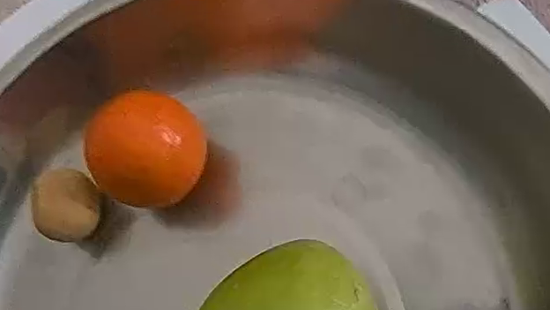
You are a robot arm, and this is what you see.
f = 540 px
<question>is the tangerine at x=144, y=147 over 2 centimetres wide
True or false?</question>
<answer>True</answer>
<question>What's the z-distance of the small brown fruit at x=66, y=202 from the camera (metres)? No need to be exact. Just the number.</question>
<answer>0.16</answer>
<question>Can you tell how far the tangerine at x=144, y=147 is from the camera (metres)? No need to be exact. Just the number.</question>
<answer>0.15</answer>
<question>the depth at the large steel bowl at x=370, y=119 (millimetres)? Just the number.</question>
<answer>160</answer>
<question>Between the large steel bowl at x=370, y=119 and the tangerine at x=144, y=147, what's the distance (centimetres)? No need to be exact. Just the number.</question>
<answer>7</answer>
